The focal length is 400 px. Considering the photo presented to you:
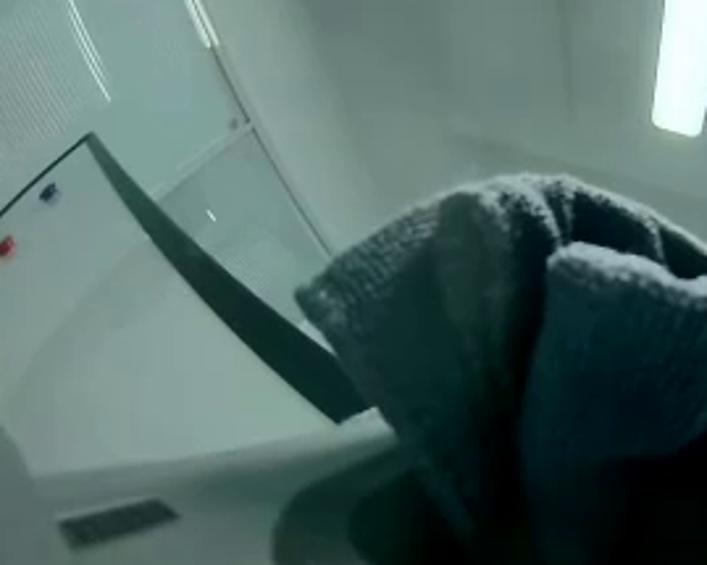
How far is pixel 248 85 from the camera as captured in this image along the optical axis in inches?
81.14

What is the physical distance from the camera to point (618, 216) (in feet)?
0.222

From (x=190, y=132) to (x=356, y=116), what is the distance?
1.023 metres

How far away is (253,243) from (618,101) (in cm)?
231.8

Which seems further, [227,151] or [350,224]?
[350,224]

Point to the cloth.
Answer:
[561, 369]

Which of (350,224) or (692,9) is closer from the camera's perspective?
(692,9)

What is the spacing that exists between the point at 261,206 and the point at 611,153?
2182mm

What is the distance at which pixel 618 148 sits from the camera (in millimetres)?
1951

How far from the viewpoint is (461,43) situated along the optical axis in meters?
2.284

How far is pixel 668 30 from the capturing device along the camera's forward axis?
0.719 m

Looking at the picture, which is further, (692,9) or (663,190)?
(663,190)

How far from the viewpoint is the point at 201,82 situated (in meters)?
1.935

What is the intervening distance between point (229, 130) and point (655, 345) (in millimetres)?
2345

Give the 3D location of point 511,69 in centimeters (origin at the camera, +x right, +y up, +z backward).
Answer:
(90.4, 134.8, -214.7)

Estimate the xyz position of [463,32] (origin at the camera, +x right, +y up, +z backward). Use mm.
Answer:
(591, 1601, -2203)

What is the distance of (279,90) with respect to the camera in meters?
2.174

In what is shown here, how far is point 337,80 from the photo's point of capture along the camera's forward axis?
2344 mm
